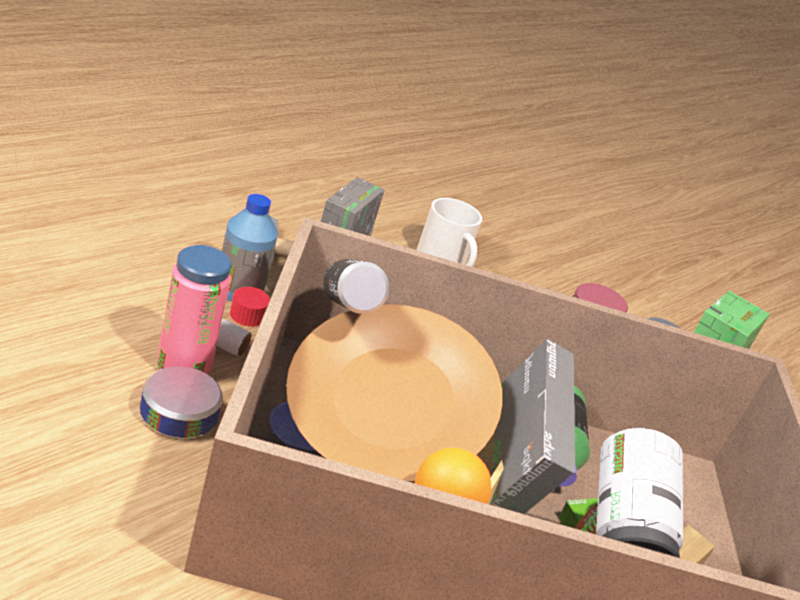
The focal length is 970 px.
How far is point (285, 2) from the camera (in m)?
2.277
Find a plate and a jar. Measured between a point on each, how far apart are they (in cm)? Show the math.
Plate: pixel (393, 389), depth ≈ 102.2 cm
Jar: pixel (194, 308), depth ≈ 104.3 cm
Difference in the image plane ≈ 22.9 cm
Depth difference = 104.3 − 102.2 = 2.1 cm
Total distance = √(difference in the image plane² + depth difference²) = √(22.9² + 2.1²) = 23.0 cm
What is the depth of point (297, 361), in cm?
101.4
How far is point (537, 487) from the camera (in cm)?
95.3
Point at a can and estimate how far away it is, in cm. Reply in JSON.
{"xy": [181, 402], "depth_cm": 102.6}
